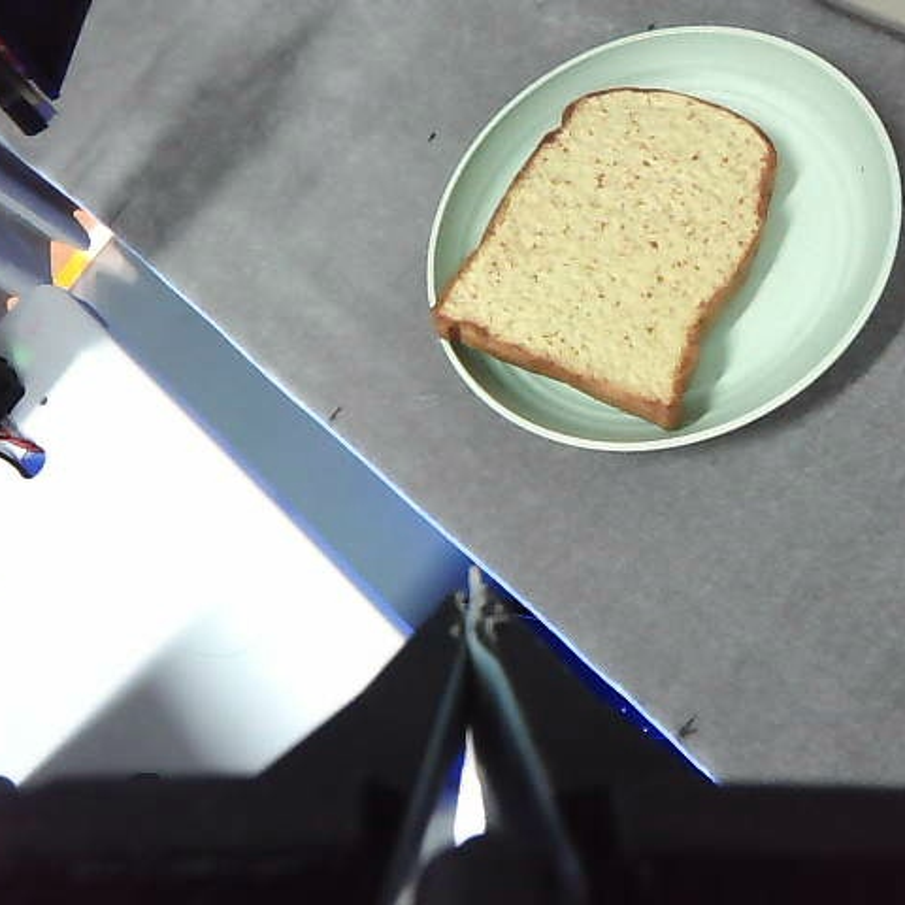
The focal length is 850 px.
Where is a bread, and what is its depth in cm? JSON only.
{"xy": [594, 283], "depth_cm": 35.5}
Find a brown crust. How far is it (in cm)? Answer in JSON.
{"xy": [460, 330], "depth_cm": 36.8}
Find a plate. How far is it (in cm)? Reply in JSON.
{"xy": [807, 296], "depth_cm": 34.6}
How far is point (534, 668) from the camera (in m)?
0.103
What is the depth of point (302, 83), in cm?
49.4
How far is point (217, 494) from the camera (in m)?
0.453
